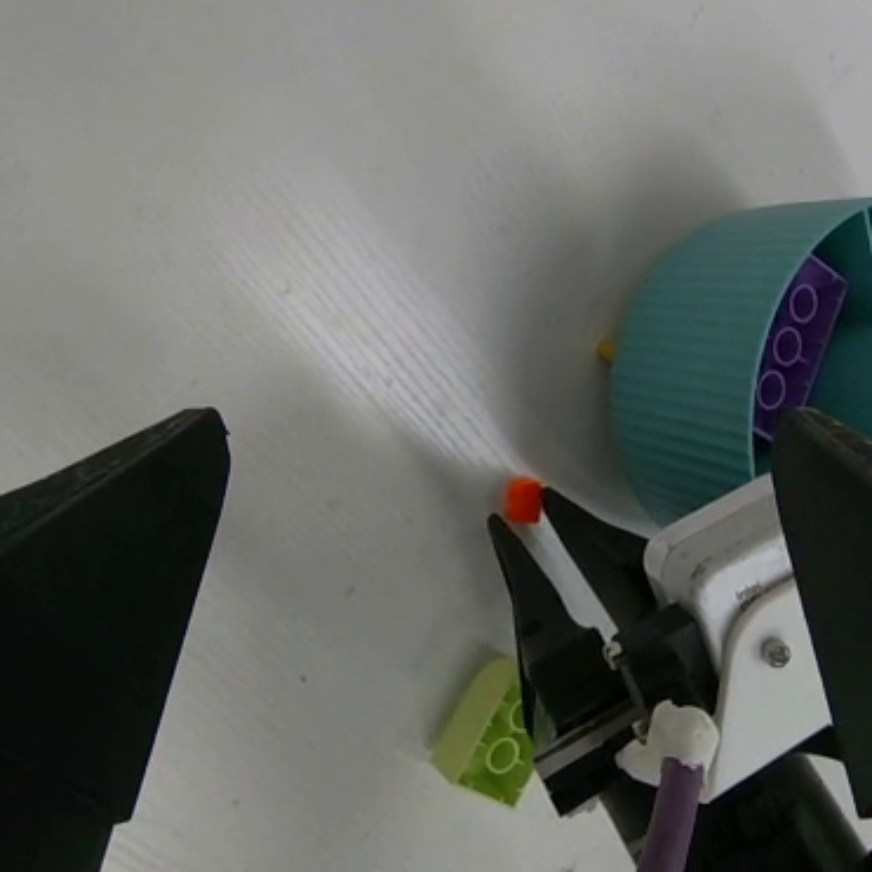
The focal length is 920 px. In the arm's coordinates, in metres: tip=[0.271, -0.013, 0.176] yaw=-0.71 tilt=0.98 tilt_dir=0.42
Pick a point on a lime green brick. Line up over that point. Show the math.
Lime green brick: at (483, 750)
Spot straight below the gripper: (223, 365)
Gap right in the picture ≈ 0.084 m
Gap up in the picture ≈ -0.143 m
Picture right, in the arm's axes = (cos(yaw), sin(yaw)) = (cos(-0.71), sin(-0.71)) = (0.758, -0.652)
Picture up, in the arm's axes = (-sin(yaw), cos(yaw)) = (0.652, 0.758)
Move = gap right × picture right + gap up × picture up = 0.084 × (0.758, -0.652) + (-0.143) × (0.652, 0.758) = (-0.030, -0.163) m
Target = tip + move = (0.271, -0.013) + (-0.030, -0.163) = (0.241, -0.176) m
Distance to move = √((-0.030)² + (-0.163)²) = 0.166 m
Already lined up (within 0.02 m)? 0.166 ≥ 0.02, so no
